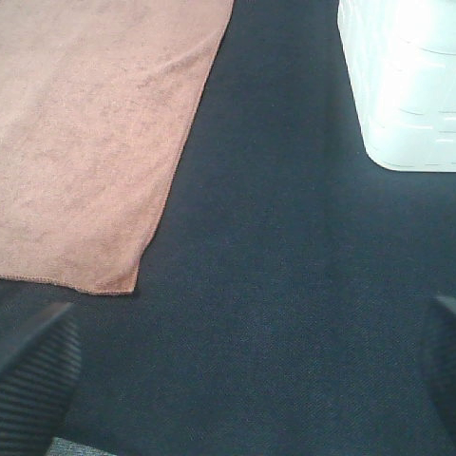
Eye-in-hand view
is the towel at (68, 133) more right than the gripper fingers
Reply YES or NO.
NO
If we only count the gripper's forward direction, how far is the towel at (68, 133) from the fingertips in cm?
40.3
